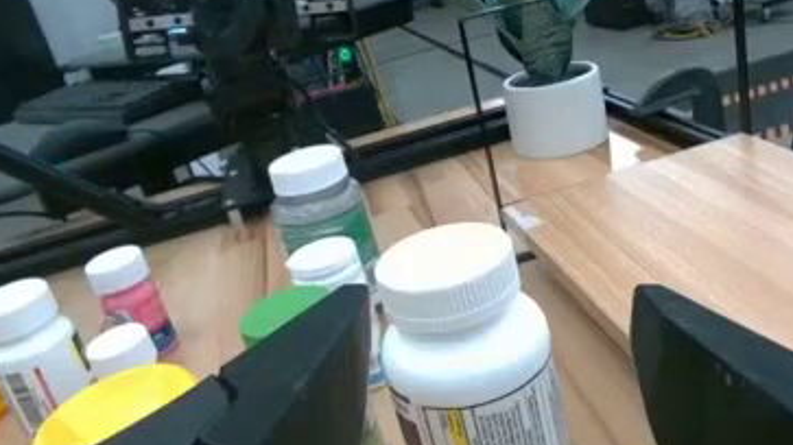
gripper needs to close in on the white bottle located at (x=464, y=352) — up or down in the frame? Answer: down
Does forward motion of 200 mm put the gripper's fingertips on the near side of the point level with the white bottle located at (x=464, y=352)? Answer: no
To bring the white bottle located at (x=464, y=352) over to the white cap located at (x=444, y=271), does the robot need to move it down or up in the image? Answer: up
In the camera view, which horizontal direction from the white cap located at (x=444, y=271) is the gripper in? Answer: right
